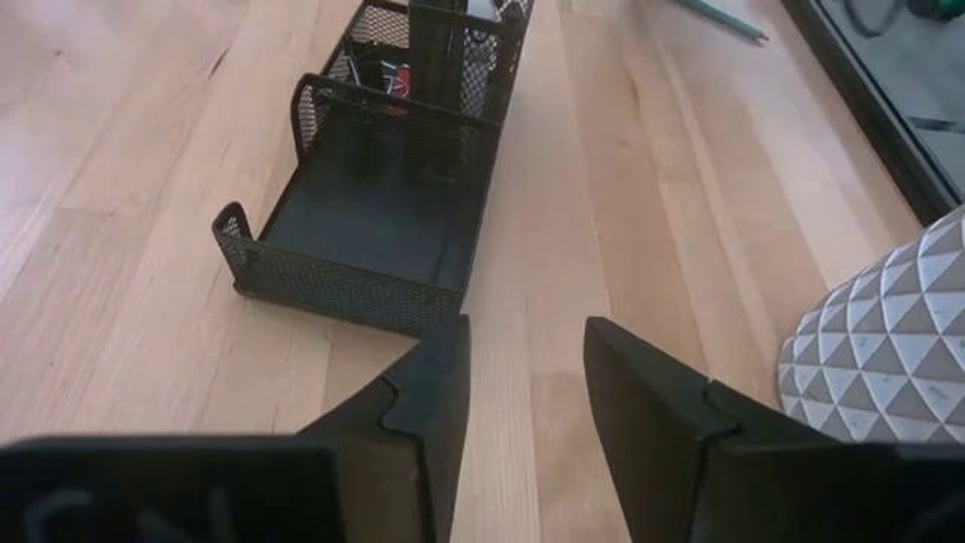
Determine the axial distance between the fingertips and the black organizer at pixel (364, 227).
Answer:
15 cm forward.
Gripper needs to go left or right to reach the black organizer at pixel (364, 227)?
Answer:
Left, as far as I can tell.
